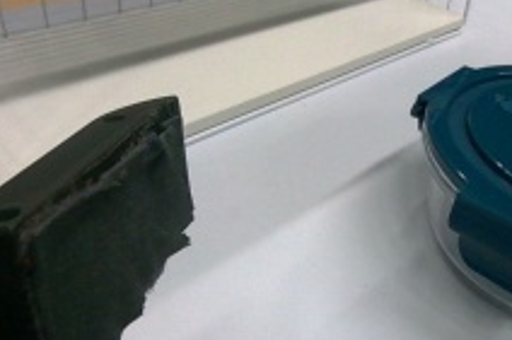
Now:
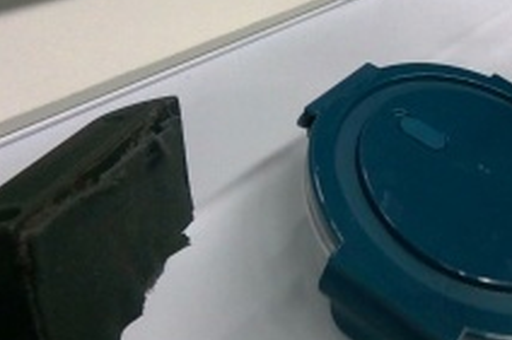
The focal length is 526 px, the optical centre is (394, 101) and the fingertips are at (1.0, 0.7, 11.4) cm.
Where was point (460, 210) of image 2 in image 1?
out of view
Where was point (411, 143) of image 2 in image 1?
out of view
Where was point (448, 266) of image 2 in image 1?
out of view
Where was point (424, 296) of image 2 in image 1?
out of view
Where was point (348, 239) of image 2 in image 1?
[471, 179]
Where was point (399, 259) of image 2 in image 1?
out of view
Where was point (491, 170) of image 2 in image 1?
out of view
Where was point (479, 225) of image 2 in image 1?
out of view
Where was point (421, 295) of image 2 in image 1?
out of view
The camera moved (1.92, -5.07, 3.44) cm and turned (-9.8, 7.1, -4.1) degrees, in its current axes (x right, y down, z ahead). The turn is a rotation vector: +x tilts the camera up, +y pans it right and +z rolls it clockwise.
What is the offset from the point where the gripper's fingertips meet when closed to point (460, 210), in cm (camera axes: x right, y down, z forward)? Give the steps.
Same point in image 1: out of view, so can't triangulate
Depth ≈ 20.3 cm
Right of the camera = (x − centre x) × depth / focal length = (460 − 394) × 20.3 / 526 = 2.5 cm
Down from the camera = (y − centre y) × depth / focal length = (210 − 101) × 20.3 / 526 = 4.2 cm
Offset = (right, down, depth) − fingertips = (2.5, 4.2, 20.3) − (1.0, 0.7, 11.4) = (1.5, 3.5, 8.9) cm
Between the fingers? no
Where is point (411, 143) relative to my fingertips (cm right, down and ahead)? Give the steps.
Same point in image 1: out of view, so can't triangulate
Depth ≈ 22.3 cm
Right of the camera = (x − centre x) × depth / focal length = (411 − 394) × 22.3 / 526 = 0.7 cm
Down from the camera = (y − centre y) × depth / focal length = (143 − 101) × 22.3 / 526 = 1.8 cm
Offset = (right, down, depth) − fingertips = (0.7, 1.8, 22.3) − (1.0, 0.7, 11.4) = (-0.3, 1.1, 10.9) cm
Between the fingers? no
